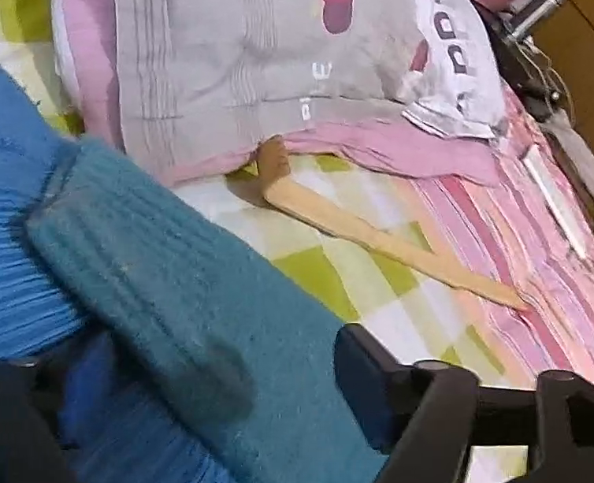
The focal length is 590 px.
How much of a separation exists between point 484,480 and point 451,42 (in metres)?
0.442

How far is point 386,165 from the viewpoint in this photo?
0.533 meters

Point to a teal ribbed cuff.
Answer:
[141, 265]

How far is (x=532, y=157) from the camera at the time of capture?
100.9 cm

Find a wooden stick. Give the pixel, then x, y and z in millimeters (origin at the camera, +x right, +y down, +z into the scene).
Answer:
(377, 242), at (62, 1, 447)

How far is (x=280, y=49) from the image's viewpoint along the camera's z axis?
33.2cm

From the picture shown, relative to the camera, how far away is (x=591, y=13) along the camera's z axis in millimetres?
1881

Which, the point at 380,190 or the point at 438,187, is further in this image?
the point at 438,187

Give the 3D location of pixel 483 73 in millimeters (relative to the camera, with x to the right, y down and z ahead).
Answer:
(220, -189, 638)

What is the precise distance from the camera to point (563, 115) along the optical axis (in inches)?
58.11

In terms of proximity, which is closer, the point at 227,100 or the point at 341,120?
the point at 227,100

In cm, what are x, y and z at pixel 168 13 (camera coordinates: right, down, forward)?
(-6.4, -11.6, 27.9)

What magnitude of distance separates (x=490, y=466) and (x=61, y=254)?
0.355 meters

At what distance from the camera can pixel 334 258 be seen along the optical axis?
1.283 feet

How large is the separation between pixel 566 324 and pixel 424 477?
2.344 feet

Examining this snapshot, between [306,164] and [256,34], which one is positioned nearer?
[256,34]

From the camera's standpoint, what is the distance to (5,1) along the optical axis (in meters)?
0.289

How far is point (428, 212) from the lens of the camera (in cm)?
58.2

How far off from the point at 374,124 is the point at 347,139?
57 mm
